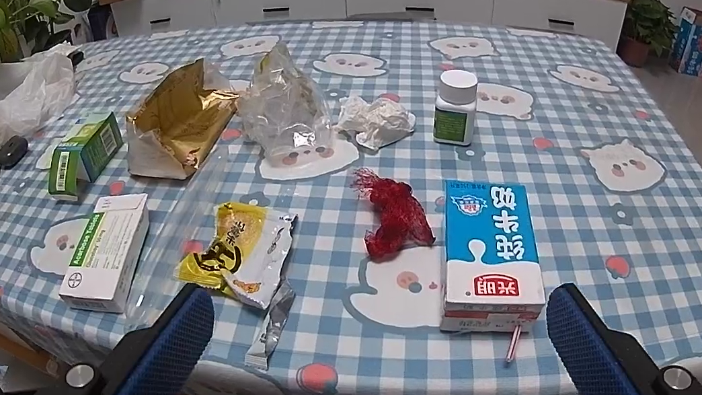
1. Which would take fewer copies to span the length of a table: the pill bottle located at column 458, row 87 or the yellow wrapper located at column 173, row 129?
the yellow wrapper
2. If you moved each item into the custom-cut foam slot meant for the other, which would refuse to go in, the pill bottle located at column 458, row 87 or the yellow wrapper located at column 173, row 129?
the yellow wrapper
3. Which appears later when sweeping across the photo from left to right, the pill bottle located at column 458, row 87 or the yellow wrapper located at column 173, row 129?
the pill bottle
